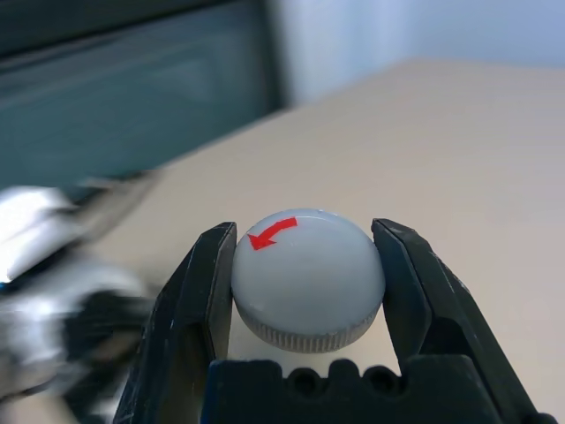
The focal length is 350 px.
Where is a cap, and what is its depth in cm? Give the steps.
Pixel: (307, 279)
Edges: (231, 280), (384, 280)
Size in the image = 384 - 231 = 153 px
Actual size ≈ 4.9 cm
Depth = focal length × actual size / size in the image = 350 × 4.9 / 153 = 11.2 cm
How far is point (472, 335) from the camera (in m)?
0.074
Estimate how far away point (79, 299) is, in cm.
19.6
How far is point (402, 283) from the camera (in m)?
0.098
